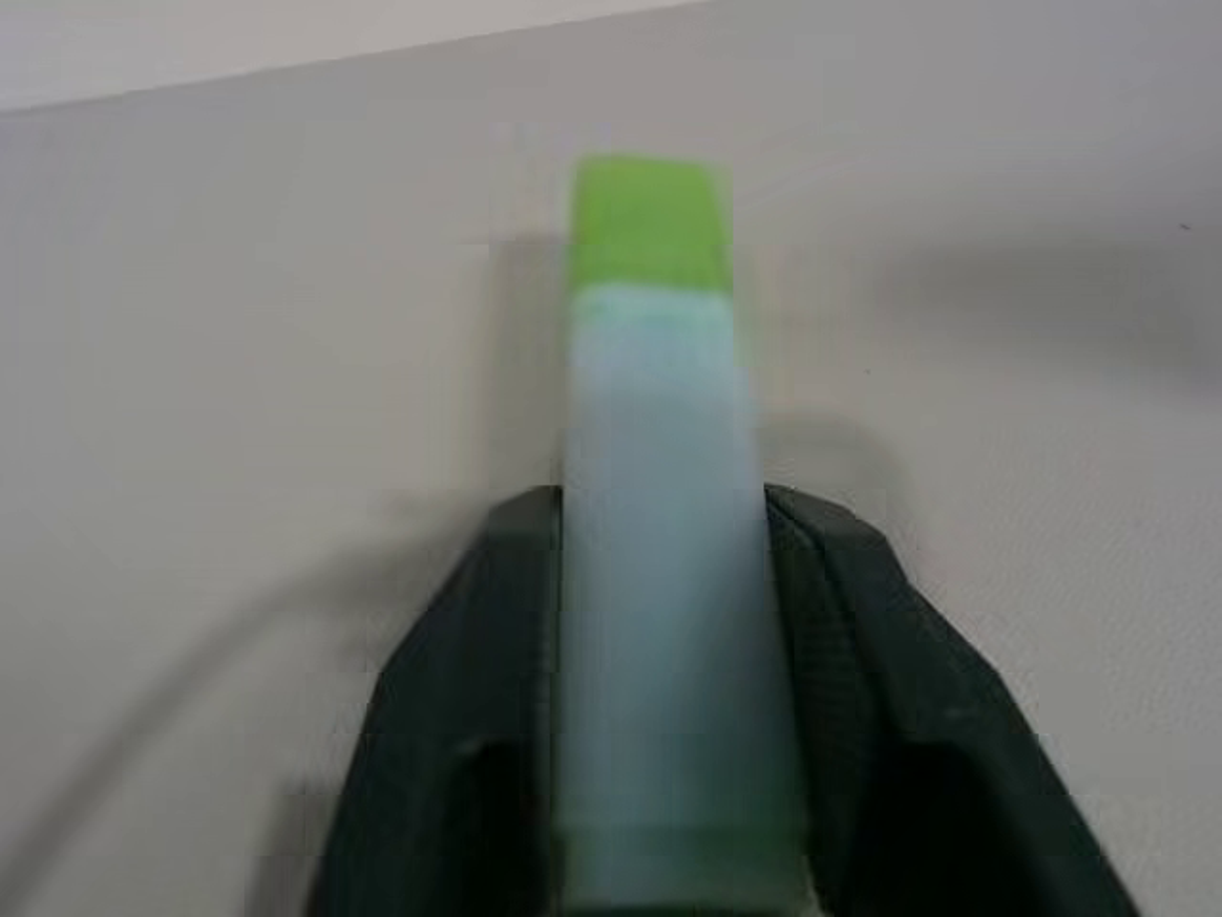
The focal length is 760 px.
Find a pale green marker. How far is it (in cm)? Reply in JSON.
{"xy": [680, 807], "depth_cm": 7.2}
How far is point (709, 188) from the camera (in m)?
0.133
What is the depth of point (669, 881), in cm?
6.9
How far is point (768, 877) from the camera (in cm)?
7.0
